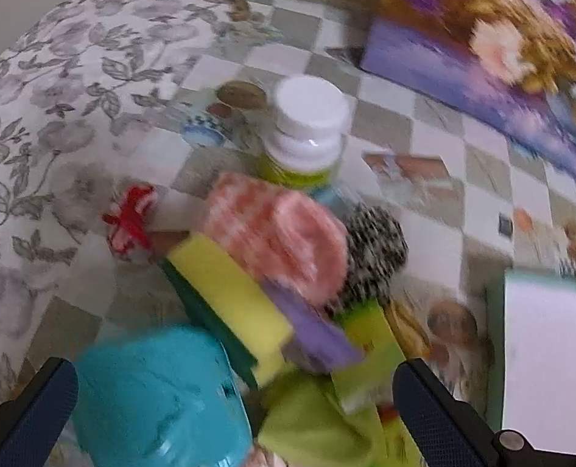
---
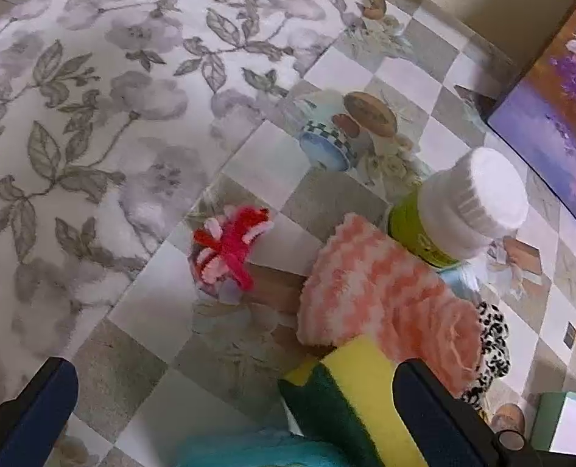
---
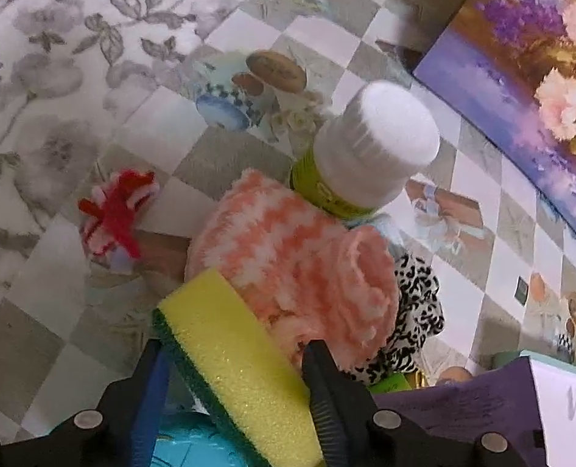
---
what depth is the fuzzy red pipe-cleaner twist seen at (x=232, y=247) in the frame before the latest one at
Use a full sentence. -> From the lens, the fuzzy red pipe-cleaner twist seen at (x=232, y=247) in the frame before the latest one is about 21.6 cm away.
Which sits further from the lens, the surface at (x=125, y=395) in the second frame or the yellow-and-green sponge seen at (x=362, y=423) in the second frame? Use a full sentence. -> Given the yellow-and-green sponge seen at (x=362, y=423) in the second frame and the surface at (x=125, y=395) in the second frame, the farther one from the lens is the surface at (x=125, y=395) in the second frame.
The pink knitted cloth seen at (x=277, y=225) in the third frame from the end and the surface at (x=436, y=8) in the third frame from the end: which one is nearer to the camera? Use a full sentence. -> Comparing the pink knitted cloth seen at (x=277, y=225) in the third frame from the end and the surface at (x=436, y=8) in the third frame from the end, the smaller distance from the camera belongs to the pink knitted cloth seen at (x=277, y=225) in the third frame from the end.
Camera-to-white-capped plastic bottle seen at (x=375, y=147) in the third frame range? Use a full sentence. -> The depth of the white-capped plastic bottle seen at (x=375, y=147) in the third frame is 16.9 cm.
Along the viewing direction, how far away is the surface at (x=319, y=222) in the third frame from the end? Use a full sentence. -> The depth of the surface at (x=319, y=222) in the third frame from the end is 22.6 cm.
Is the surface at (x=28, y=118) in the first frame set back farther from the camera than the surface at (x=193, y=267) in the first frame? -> yep
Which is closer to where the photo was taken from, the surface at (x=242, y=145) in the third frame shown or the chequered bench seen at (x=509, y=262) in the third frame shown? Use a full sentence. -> Measured from the camera, the closer of the surface at (x=242, y=145) in the third frame shown and the chequered bench seen at (x=509, y=262) in the third frame shown is the surface at (x=242, y=145) in the third frame shown.
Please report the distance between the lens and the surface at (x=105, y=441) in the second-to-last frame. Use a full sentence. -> The camera sees the surface at (x=105, y=441) in the second-to-last frame at a depth of 17.6 cm.
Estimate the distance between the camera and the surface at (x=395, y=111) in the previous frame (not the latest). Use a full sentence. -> From the lens, the surface at (x=395, y=111) in the previous frame (not the latest) is about 32.5 cm away.
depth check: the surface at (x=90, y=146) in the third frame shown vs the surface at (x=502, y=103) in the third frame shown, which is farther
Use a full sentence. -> Out of the surface at (x=90, y=146) in the third frame shown and the surface at (x=502, y=103) in the third frame shown, the one further from the camera is the surface at (x=502, y=103) in the third frame shown.
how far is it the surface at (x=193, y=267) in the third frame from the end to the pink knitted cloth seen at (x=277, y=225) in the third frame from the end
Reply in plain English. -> Straight-line distance, the surface at (x=193, y=267) in the third frame from the end to the pink knitted cloth seen at (x=277, y=225) in the third frame from the end: 5.5 cm.
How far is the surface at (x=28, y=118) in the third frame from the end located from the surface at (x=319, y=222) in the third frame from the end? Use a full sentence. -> The direct distance between the surface at (x=28, y=118) in the third frame from the end and the surface at (x=319, y=222) in the third frame from the end works out to 34.0 cm.
